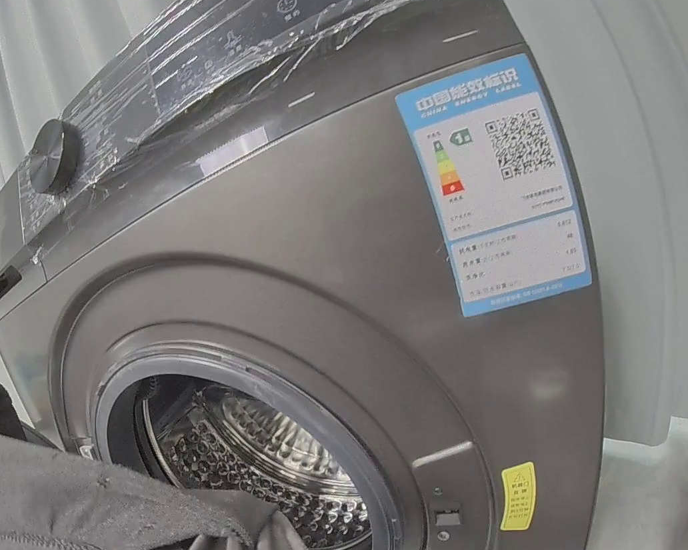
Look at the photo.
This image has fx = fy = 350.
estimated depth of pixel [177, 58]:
17.6 cm
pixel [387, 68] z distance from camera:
16.1 cm
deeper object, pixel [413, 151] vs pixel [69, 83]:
Pixel [69, 83]
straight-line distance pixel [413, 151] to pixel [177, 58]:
14.5 cm
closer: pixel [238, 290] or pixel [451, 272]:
Pixel [451, 272]
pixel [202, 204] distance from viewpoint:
19.3 cm
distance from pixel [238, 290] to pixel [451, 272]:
12.2 cm
